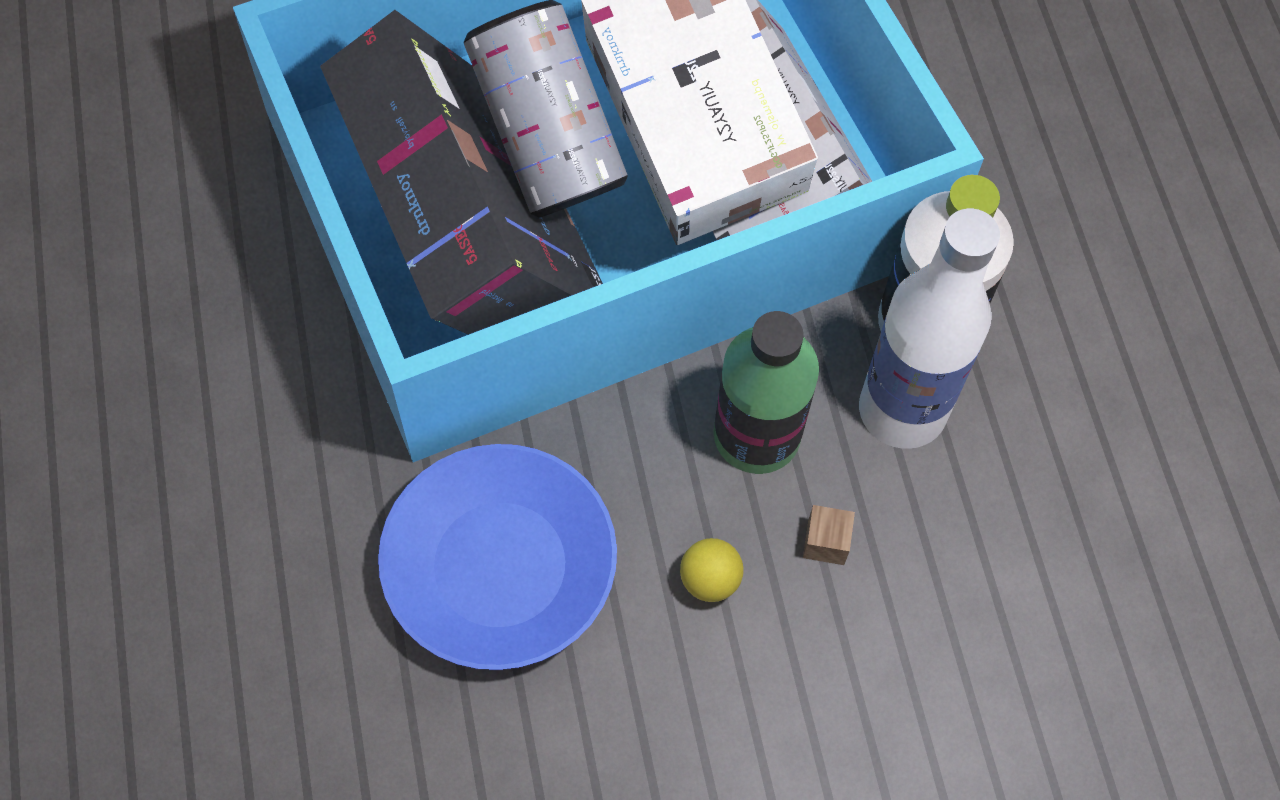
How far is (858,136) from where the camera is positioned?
3.941ft

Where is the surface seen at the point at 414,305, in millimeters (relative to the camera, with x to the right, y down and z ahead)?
(-154, -65, 1137)

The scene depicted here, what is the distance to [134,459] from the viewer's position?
1.089m

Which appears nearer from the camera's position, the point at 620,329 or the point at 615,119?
the point at 620,329

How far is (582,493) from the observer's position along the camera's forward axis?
1.062 m

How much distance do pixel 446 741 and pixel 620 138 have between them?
0.449 m

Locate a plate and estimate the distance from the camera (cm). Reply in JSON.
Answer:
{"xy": [497, 556], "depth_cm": 106.1}

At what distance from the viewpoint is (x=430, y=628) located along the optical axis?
3.371 feet

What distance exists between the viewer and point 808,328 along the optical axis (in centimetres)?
113.8

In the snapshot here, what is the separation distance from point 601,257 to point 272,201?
23.7 cm

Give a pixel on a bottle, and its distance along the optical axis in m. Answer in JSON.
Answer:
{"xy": [931, 336], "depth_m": 0.968}

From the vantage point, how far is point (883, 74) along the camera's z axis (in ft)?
3.687

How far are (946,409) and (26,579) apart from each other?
0.594 meters

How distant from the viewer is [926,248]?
102.5cm

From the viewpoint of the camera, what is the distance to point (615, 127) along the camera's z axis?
1201mm

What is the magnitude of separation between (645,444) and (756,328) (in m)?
0.159

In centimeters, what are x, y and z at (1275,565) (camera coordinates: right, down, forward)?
(41.0, 10.7, 107.3)

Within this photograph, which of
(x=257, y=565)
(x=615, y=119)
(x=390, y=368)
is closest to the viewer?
(x=390, y=368)
